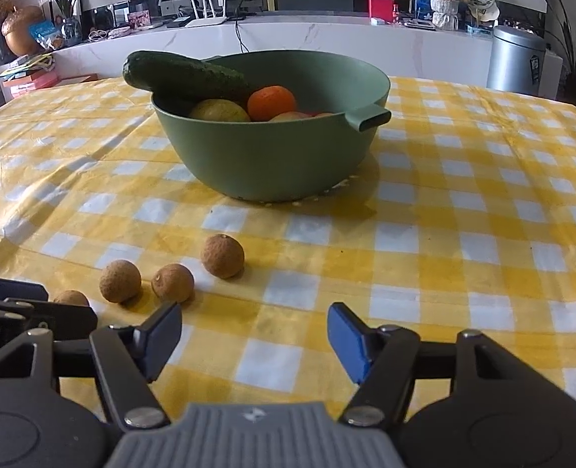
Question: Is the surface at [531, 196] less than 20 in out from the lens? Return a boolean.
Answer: true

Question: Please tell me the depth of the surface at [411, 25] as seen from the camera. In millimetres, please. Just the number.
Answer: 1445

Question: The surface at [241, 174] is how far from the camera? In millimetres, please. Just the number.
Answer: 250

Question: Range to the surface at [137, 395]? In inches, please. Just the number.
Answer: 2.4

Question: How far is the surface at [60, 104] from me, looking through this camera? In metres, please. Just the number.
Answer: 0.532

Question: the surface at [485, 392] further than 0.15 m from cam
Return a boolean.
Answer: false

